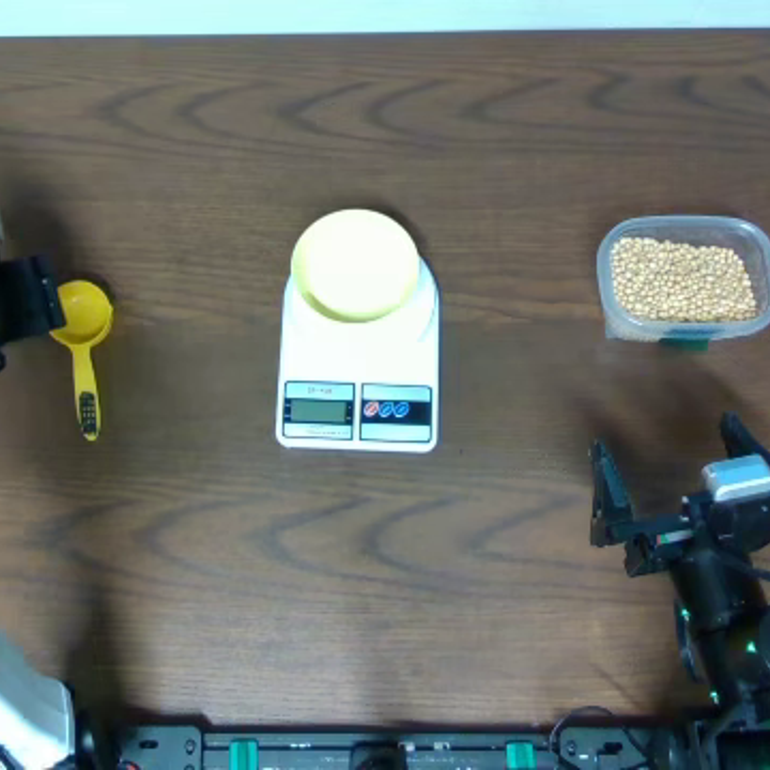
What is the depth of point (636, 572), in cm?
72.4
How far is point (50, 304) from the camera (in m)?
0.860
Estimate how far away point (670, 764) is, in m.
0.700
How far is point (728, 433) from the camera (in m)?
0.744
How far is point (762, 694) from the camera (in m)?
0.610
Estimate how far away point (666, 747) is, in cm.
70.9
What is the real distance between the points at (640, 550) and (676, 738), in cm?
13.9
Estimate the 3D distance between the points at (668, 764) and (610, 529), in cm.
17.9
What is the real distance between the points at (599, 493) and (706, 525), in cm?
8.5
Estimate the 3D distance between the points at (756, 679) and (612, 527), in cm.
13.3
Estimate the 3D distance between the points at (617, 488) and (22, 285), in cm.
51.1
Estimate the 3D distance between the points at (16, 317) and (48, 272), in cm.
5.2
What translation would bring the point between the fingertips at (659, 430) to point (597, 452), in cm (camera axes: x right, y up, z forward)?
-4.9, -1.6, -0.5
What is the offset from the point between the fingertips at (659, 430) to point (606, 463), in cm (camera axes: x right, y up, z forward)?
-4.8, -2.3, -2.2
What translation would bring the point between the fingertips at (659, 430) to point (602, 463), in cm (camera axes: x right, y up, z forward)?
-5.0, -2.3, -1.9
